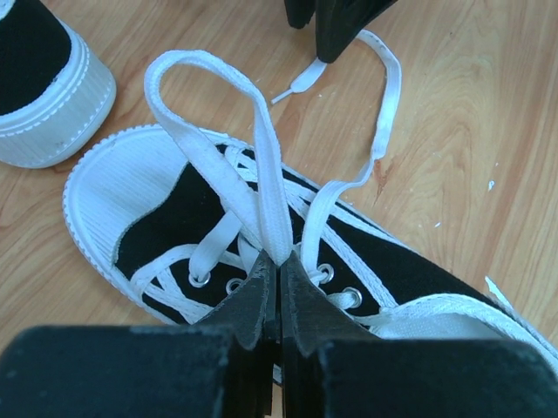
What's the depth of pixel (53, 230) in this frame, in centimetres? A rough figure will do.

About 20 centimetres

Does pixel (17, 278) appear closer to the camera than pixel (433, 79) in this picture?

Yes

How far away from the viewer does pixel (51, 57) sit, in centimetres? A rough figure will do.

About 17 centimetres

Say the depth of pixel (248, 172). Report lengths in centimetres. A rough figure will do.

About 17 centimetres

